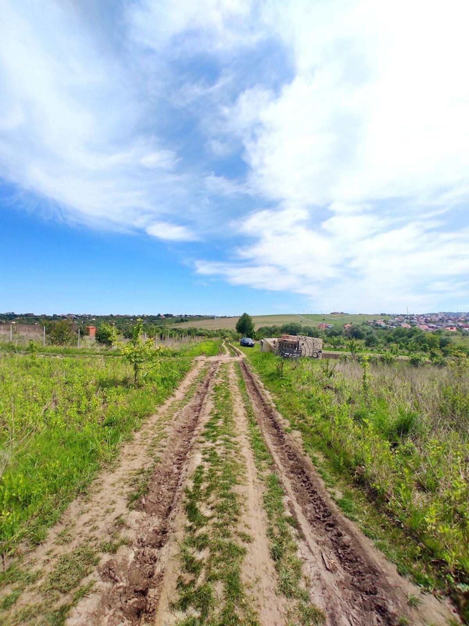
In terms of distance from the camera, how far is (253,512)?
12.7 feet

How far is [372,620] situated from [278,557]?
3.32 ft

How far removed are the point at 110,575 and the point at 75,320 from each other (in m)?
87.0

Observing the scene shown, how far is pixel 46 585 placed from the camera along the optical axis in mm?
2664

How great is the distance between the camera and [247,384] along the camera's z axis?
42.3 ft

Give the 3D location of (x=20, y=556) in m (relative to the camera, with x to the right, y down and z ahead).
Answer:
(-2.45, 2.80, 3.01)

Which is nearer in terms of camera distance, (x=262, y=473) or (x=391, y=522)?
(x=391, y=522)

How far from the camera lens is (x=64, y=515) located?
3717mm

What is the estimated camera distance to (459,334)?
44.8 meters

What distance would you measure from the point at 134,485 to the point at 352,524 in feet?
11.5

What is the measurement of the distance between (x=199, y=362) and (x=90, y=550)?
16.8 meters

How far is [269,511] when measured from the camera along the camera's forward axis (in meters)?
3.95

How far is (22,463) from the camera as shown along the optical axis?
4.43 metres

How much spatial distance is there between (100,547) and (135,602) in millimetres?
861

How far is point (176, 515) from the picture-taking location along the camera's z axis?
12.4 ft

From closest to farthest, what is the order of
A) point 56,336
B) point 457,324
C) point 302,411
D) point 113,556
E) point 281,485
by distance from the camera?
point 113,556 → point 281,485 → point 302,411 → point 56,336 → point 457,324

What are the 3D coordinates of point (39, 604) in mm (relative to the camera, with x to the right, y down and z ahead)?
(-1859, 2774, 2492)

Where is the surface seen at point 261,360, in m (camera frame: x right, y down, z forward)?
(2.18, 3.85, 21.05)

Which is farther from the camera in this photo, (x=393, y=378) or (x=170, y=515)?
(x=393, y=378)

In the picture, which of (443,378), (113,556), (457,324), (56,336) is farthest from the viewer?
(457,324)

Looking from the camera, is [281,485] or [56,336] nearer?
[281,485]

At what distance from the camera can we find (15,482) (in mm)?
3840

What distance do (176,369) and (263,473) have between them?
9.62 metres
